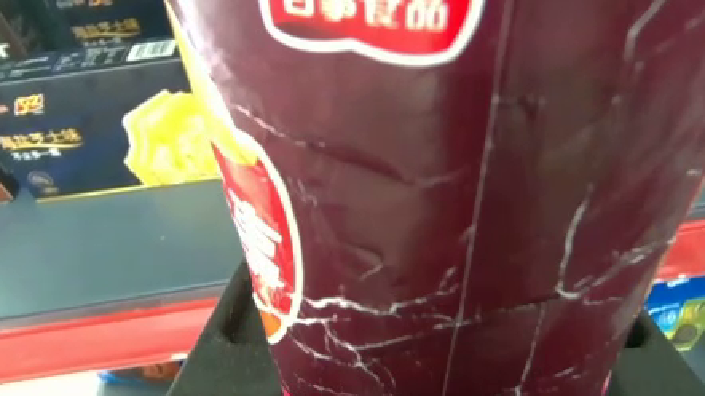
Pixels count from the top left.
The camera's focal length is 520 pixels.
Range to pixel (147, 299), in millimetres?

331 millimetres

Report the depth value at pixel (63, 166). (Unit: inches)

15 inches

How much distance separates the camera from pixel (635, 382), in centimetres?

8 centimetres

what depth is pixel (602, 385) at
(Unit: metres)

0.07 metres

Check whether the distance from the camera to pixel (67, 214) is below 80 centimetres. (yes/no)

Yes

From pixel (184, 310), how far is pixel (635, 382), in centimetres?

30 centimetres

